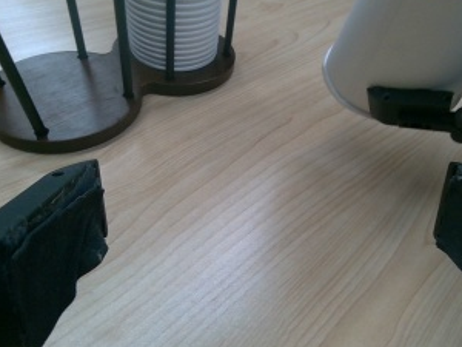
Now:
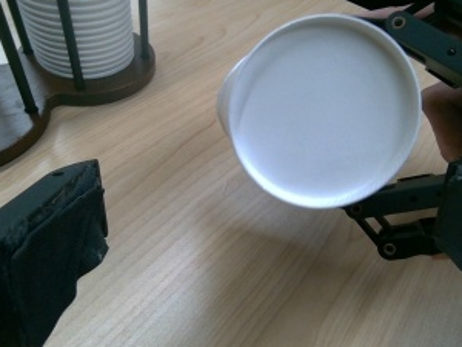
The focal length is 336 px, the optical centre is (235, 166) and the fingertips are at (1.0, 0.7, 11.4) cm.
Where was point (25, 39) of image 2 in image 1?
[123, 31]
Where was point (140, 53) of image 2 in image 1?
[222, 51]
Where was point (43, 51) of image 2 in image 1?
[140, 43]
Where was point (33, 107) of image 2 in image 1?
[130, 92]
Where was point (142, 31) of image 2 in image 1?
[228, 30]
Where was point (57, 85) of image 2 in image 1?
[150, 75]
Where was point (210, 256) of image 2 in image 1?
[284, 248]
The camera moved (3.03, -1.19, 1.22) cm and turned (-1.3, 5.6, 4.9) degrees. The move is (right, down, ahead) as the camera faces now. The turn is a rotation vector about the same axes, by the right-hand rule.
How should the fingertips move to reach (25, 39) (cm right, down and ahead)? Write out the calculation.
Same point in image 1: (123, 31)
Lens distortion: small
Corrected for the turn = (123, 31) rotated by (1.3, -5.6, -4.9) degrees = (72, 28)
Disparity in x = 72 - 25 = 47 px
Pixels from centre = 72 - 235 = -163 px
Depth = (focal length * move right - pixels from centre * move ahead) / disparity = (336 * 3.03 - (-163) * 1.22) / 47 = (1018.08 - (-198.86)) / 47 = 1216.94 / 47 = 25.9 cm
Right of the camera ~ -16.4 cm
Down from the camera ~ -10.0 cm
Offset = (right, down, depth) - fingertips = (-16.4, -10.0, 25.9) - (1.0, 0.7, 11.4) = (-17.4, -10.7, 14.5) cm
Between the fingers? no
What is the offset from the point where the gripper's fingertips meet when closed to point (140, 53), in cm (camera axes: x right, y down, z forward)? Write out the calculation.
Same point in image 1: (222, 51)
Lens distortion: small
Corrected for the turn = (222, 51) rotated by (1.3, -5.6, -4.9) degrees = (178, 44)
Disparity in x = 178 - 140 = 38 px
Pixels from centre = 178 - 235 = -57 px
Depth = (focal length * move right - pixels from centre * move ahead) / disparity = (336 * 3.03 - (-57) * 1.22) / 38 = (1018.08 - (-69.54)) / 38 = 1087.62 / 38 = 28.6 cm
Right of the camera ~ -8.2 cm
Down from the camera ~ -9.8 cm
Offset = (right, down, depth) - fingertips = (-8.2, -9.8, 28.6) - (1.0, 0.7, 11.4) = (-9.2, -10.5, 17.2) cm
Between the fingers? no
